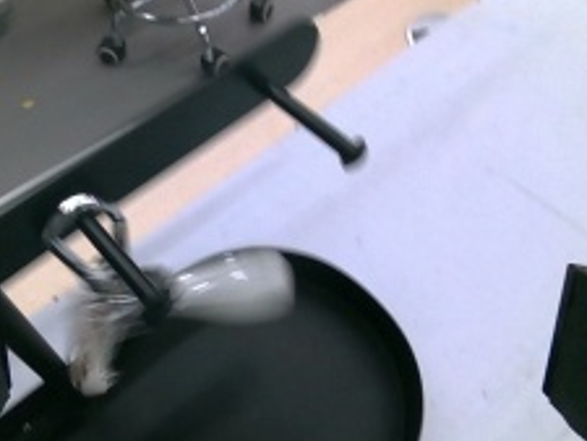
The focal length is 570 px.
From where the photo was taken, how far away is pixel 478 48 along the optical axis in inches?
17.99

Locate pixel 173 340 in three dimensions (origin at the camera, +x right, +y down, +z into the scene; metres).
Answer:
(-0.068, 0.068, 0.312)

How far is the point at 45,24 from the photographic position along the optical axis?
1.366 metres

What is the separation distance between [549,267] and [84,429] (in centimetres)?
28.5

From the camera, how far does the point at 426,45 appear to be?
17.94 inches

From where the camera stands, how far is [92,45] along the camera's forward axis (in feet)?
4.386

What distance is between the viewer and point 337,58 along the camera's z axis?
1.536ft

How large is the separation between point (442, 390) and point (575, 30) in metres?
0.317

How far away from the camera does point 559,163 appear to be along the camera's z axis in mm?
404

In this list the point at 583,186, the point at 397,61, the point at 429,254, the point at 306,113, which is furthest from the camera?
the point at 397,61

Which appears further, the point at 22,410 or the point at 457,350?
the point at 457,350

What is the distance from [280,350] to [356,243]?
85mm

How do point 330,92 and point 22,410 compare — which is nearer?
point 22,410

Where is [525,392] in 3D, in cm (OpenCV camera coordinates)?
(12.4, 9.3, 31.8)

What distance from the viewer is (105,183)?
0.485 ft

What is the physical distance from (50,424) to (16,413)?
0.88 inches

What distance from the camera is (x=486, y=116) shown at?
1.383 feet

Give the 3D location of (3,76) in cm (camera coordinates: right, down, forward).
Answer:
(-68.0, -33.8, 126.9)

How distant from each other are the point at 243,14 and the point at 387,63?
108.4cm

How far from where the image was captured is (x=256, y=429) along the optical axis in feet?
0.957

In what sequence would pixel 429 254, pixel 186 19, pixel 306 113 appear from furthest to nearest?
pixel 186 19 → pixel 429 254 → pixel 306 113

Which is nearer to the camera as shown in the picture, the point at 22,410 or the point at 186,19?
the point at 22,410

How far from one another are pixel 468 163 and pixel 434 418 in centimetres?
17.5
